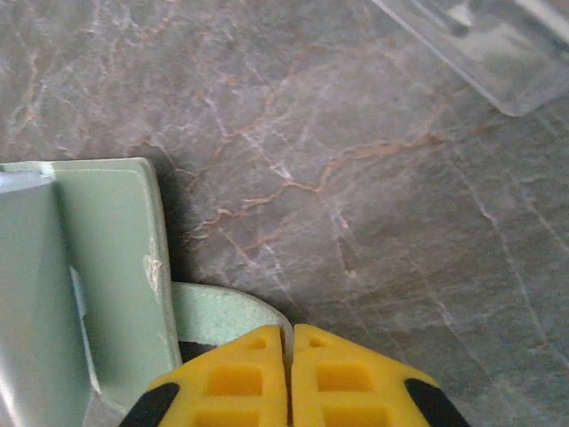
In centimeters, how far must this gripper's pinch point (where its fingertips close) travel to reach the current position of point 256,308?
1.5

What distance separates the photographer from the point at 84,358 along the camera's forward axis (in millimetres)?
141

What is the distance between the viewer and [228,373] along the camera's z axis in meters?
0.071

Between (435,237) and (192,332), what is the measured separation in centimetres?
8.3

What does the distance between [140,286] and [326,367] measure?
0.072 metres

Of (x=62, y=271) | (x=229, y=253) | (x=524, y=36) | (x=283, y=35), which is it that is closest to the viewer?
(x=524, y=36)

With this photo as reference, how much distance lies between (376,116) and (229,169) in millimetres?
44

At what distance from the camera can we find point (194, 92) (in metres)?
0.100

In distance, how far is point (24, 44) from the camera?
135 millimetres

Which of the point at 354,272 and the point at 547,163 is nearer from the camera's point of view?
the point at 547,163

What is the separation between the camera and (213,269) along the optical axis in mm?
112

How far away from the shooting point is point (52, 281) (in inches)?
4.90

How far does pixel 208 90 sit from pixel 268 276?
0.056 meters

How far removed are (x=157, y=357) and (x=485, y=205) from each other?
110mm

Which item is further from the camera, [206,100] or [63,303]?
[63,303]

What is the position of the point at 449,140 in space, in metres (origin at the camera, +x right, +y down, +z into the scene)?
(0.033, -0.014, 0.071)

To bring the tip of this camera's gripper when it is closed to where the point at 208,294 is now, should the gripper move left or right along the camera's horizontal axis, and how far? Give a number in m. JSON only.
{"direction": "left", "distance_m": 0.026}

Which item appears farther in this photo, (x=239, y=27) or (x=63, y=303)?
(x=63, y=303)

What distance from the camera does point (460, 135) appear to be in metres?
0.070

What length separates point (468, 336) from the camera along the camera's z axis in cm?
7.8

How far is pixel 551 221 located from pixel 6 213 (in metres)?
0.147

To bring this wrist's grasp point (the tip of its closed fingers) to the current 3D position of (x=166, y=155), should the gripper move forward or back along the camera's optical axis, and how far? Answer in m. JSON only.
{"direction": "forward", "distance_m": 0.017}

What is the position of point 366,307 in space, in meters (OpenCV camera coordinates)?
(0.020, 0.025, 0.089)

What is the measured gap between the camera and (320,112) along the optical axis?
83mm

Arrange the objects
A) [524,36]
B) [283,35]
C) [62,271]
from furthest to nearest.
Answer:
[62,271]
[283,35]
[524,36]

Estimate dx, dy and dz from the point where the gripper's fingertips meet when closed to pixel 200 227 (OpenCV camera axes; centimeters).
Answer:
(-2.8, -3.0, 1.7)

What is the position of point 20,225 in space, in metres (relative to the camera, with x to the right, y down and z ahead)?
(-0.088, 0.005, 0.114)
